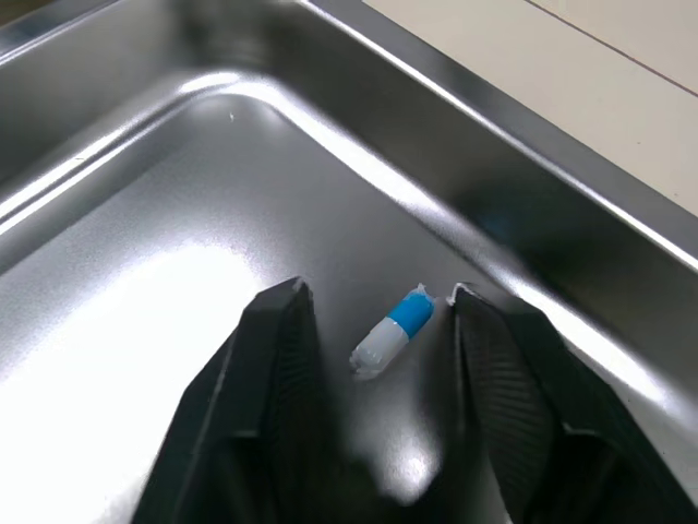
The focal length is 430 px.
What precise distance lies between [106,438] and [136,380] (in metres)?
0.013

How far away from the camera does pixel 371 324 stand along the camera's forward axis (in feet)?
0.334

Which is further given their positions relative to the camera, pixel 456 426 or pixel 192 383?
pixel 456 426

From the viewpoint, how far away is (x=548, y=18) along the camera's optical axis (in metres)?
0.158

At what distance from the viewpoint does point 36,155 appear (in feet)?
0.358

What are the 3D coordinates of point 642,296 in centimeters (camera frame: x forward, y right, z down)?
(9.5, 6.7, 0.7)

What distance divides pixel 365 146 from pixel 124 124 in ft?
0.224

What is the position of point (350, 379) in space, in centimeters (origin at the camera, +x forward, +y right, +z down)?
(9.6, 0.1, 2.6)

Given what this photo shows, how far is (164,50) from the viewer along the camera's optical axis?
119 mm

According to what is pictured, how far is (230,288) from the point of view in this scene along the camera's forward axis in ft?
0.341

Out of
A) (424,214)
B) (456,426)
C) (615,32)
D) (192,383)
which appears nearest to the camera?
(192,383)

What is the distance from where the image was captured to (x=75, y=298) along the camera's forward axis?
10.0cm

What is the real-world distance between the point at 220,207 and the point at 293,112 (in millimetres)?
37

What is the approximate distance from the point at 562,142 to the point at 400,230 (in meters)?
0.044

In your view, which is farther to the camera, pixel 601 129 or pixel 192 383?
pixel 601 129

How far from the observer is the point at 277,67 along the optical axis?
125mm

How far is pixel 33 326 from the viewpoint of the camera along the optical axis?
3.81 inches

